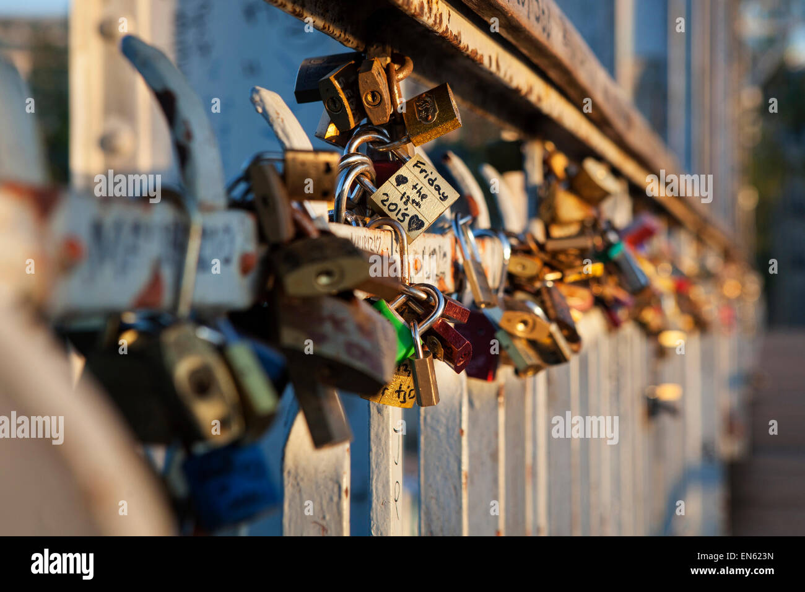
Question: For this image, determine the depth of the green padlock @ (399, 329). I need it in millimetres.
Answer: 597

Question: What is the distance between the camera and the gold padlock @ (342, 96), in millimetres?
Answer: 628

